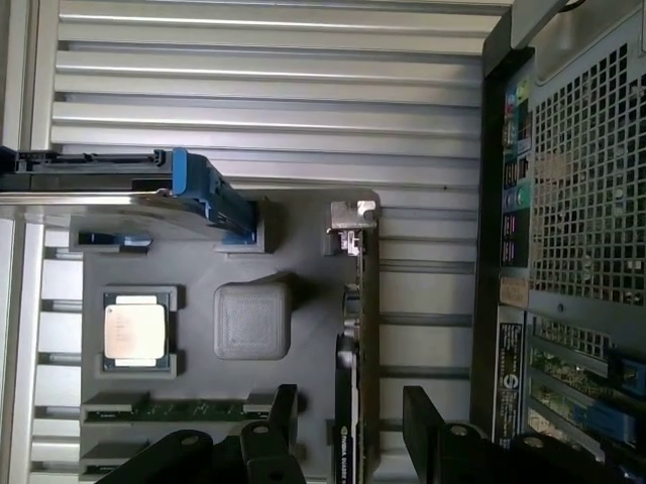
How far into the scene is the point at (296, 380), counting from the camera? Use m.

It's roughly 0.285 meters from the lens.

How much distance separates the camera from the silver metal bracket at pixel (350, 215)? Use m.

The silver metal bracket at pixel (350, 215) sits about 0.169 meters away.

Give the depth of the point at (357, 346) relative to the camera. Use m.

About 0.215 meters from the camera.

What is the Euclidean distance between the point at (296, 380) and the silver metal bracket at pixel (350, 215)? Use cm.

I'd say 16.2 centimeters.

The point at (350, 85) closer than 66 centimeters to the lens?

Yes.

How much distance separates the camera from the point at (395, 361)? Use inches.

I'd say 11.5 inches.

